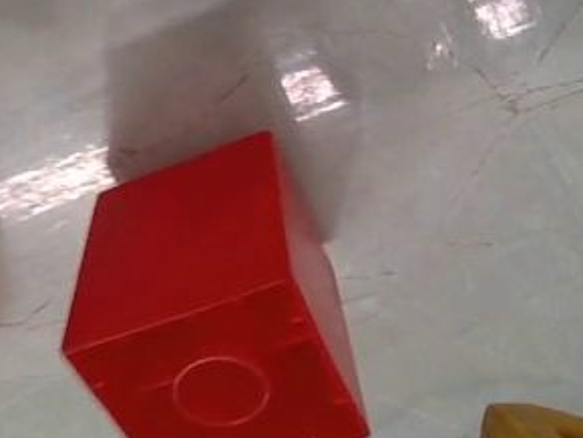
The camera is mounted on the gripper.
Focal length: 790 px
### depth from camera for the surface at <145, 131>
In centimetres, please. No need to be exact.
Depth: 13 centimetres.

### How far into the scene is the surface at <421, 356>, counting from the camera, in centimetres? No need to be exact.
Roughly 17 centimetres from the viewpoint.

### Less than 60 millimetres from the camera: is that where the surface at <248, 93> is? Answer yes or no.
no

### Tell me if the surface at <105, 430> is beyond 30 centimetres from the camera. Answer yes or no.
no

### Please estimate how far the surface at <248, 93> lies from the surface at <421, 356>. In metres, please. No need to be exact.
0.07 metres

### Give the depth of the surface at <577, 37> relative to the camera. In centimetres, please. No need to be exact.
Maybe 13 centimetres.

